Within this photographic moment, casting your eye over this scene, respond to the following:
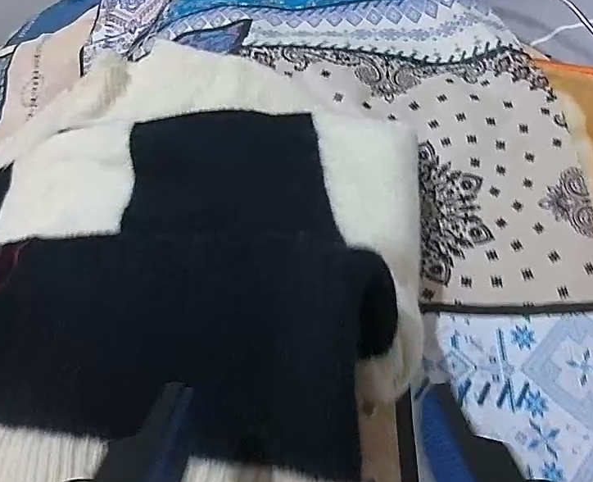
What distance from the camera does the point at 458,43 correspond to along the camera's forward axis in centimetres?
37.4

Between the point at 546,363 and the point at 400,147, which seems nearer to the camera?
the point at 546,363

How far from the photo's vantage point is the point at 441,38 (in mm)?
385

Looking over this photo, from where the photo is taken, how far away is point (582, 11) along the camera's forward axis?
1.258 ft

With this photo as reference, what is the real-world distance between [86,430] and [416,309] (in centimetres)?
13.2

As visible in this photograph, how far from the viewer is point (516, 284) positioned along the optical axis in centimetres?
25.4

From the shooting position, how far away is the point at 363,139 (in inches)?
10.20

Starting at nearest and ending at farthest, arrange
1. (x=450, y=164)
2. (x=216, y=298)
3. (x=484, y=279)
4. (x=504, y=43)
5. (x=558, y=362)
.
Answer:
(x=216, y=298), (x=558, y=362), (x=484, y=279), (x=450, y=164), (x=504, y=43)

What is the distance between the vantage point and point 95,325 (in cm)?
16.5

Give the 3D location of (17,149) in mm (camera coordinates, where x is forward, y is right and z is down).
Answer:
(366, -228, -78)

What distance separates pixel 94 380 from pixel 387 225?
13.9 cm

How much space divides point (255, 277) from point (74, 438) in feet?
0.27

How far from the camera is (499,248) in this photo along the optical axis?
269 mm

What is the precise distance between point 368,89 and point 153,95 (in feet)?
0.48

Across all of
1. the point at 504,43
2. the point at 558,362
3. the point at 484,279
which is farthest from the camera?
the point at 504,43

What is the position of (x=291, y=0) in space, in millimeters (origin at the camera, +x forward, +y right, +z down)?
(467, -5, -241)

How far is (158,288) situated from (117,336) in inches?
0.86

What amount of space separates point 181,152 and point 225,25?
0.709ft

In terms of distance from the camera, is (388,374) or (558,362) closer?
(388,374)

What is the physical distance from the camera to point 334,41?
0.38 m

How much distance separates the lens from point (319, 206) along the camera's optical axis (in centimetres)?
23.1

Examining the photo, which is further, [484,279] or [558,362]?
[484,279]

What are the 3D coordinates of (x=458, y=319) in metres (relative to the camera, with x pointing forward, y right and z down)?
(0.245, 0.082, 0.039)
